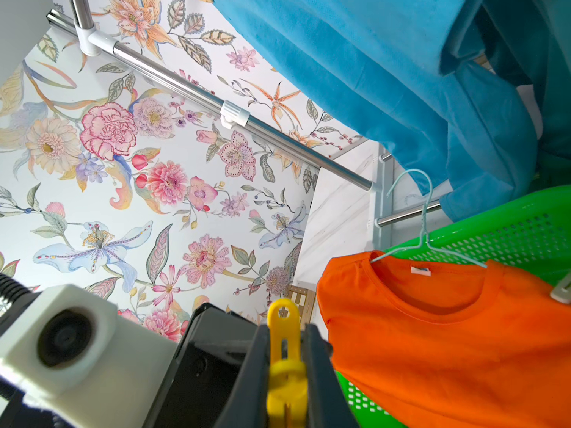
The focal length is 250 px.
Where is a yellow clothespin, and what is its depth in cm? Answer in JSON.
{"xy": [287, 400], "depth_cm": 7.3}
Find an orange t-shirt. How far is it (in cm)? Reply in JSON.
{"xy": [461, 348], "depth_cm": 29.6}
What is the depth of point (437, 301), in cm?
34.8
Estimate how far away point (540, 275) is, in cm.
30.2
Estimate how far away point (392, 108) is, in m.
0.38
